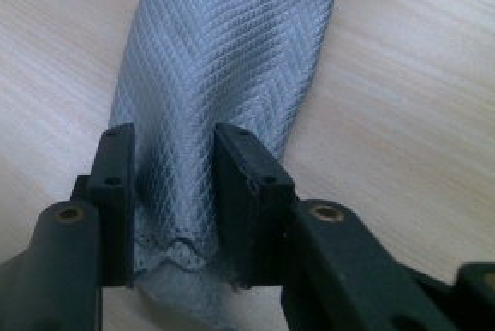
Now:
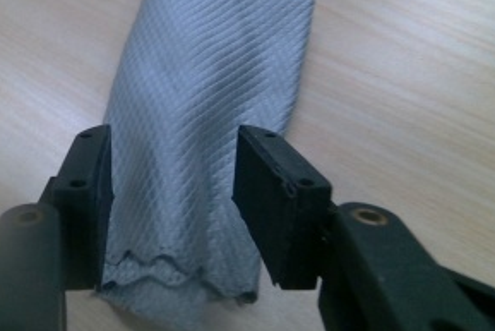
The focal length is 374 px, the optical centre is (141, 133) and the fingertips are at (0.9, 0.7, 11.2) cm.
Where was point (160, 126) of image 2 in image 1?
[174, 94]
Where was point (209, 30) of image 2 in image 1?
out of view
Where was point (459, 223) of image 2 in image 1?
[484, 205]
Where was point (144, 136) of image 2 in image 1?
[158, 106]
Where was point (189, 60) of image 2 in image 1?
[205, 23]
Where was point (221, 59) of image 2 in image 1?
[239, 25]
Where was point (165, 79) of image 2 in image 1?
[179, 43]
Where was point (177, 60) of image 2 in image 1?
[192, 23]
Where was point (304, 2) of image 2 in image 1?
out of view
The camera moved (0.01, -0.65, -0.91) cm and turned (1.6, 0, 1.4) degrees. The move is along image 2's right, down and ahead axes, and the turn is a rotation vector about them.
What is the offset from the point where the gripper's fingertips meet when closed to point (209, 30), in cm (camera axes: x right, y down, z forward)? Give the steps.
In image 1: out of view, so can't triangulate
Depth ≈ 11.4 cm
Right of the camera = (x - centre x) * depth / focal length = (209 - 141) * 11.4 / 374 = 2.1 cm
Down from the camera = (y - centre y) * depth / focal length = (30 - 133) * 11.4 / 374 = -3.1 cm
Offset = (right, down, depth) - fingertips = (2.1, -3.1, 11.4) - (0.9, 0.7, 11.2) = (1.2, -3.8, 0.2) cm
Would the fingertips close on that exact spot? no
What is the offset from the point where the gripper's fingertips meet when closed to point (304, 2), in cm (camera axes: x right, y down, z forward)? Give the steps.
In image 1: out of view, so can't triangulate
Depth ≈ 13.6 cm
Right of the camera = (x - centre x) * depth / focal length = (304 - 141) * 13.6 / 374 = 5.9 cm
Down from the camera = (y - centre y) * depth / focal length = (2 - 133) * 13.6 / 374 = -4.8 cm
Offset = (right, down, depth) - fingertips = (5.9, -4.8, 13.6) - (0.9, 0.7, 11.2) = (5.0, -5.5, 2.4) cm
Would the fingertips close on that exact spot? no
